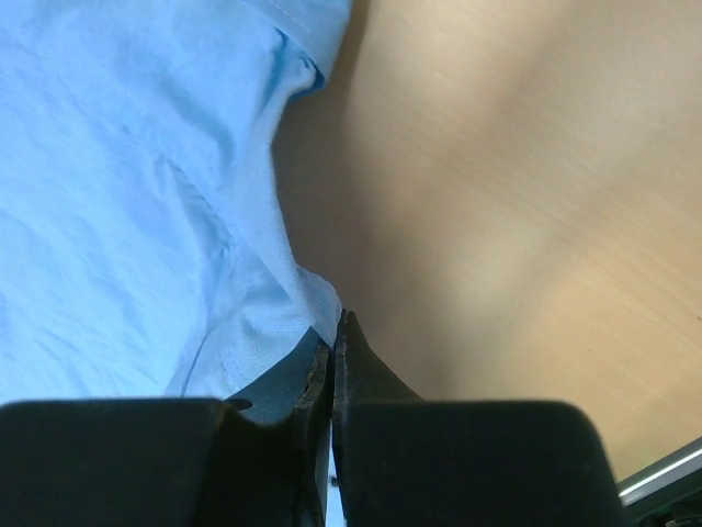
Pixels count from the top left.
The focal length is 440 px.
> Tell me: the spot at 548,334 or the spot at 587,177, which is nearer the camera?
The spot at 587,177.
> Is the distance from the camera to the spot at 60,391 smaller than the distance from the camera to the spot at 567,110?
no
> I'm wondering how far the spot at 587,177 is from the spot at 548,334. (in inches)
Somewhere around 3.1 inches.
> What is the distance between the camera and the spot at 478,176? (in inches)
It's roughly 7.7 inches from the lens.
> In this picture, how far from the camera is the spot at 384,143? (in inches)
Its depth is about 7.9 inches.
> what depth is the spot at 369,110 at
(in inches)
Depth: 7.7 inches.
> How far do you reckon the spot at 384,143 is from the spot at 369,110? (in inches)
~0.6 inches
